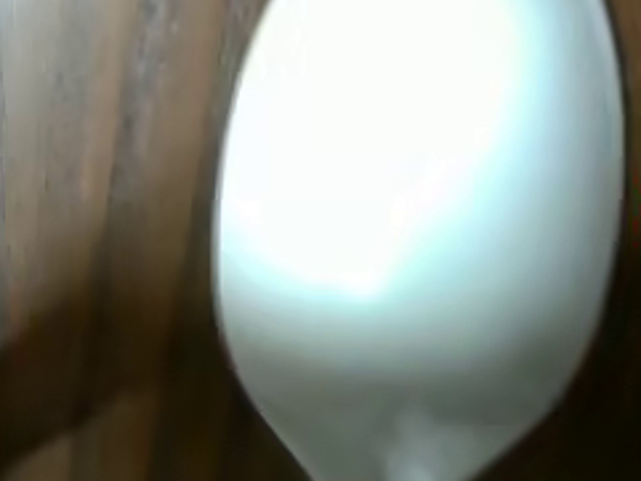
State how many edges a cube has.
A cube has twelve edges.
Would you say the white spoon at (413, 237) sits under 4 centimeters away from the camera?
No
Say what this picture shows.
A close-up of a pale, shiny spoon against a brown, streaked surface that looks like wood.
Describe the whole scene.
A pale, spoon-shaped object fills much of the view, with a bright glare across its rounded part and a narrowing neck at the bottom. Behind it is a brown surface with lighter and darker streaks, like wood grain. The image is blurry, and there are dark shadows on the surface.
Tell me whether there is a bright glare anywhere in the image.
Yes, there is.
